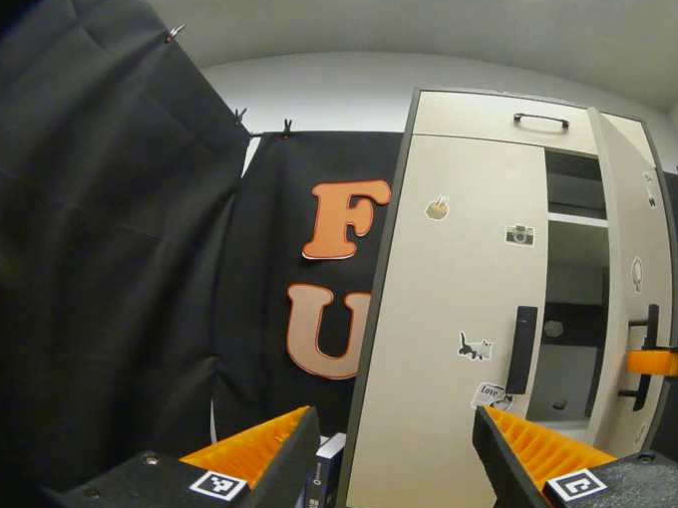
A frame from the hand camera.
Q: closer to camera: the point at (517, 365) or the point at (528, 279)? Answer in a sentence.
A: The point at (517, 365) sits closer.
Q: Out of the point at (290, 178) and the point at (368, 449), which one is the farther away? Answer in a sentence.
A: It would be the point at (290, 178).
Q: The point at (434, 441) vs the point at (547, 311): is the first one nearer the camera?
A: Yes
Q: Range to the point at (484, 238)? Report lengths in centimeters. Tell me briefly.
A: Close to 46.1 centimetres.
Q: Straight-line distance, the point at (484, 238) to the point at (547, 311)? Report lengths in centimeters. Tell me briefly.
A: Estimated: 37.5 centimetres.
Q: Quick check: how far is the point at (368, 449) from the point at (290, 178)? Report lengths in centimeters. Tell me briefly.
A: Somewhere around 99.7 centimetres.
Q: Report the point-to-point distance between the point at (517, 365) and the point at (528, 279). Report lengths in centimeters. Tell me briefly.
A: Looks like 15.1 centimetres.
